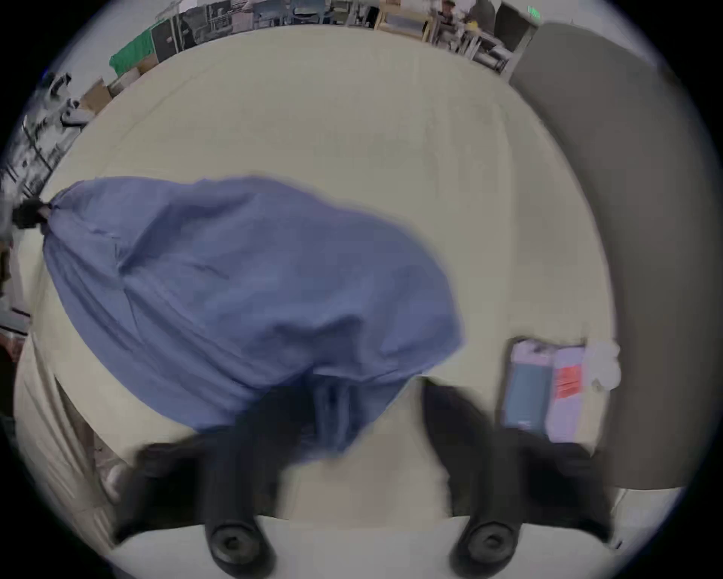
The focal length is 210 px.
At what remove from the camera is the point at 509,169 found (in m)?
0.259

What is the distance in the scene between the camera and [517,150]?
29.3cm

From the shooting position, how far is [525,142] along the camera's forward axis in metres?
0.328

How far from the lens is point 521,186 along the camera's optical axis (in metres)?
0.259

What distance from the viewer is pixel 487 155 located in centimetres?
24.7

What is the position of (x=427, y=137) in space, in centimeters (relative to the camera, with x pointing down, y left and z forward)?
(-19.3, -8.4, 21.8)

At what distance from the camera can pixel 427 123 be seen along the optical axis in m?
0.221

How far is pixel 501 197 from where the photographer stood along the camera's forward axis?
0.238 metres

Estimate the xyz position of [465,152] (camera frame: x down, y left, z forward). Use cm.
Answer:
(-18.9, -14.4, 23.2)

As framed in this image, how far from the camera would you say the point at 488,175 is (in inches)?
9.35

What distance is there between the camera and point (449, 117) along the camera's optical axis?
0.240 metres

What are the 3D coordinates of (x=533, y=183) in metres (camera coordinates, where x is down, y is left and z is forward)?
(-0.197, -0.319, 0.279)
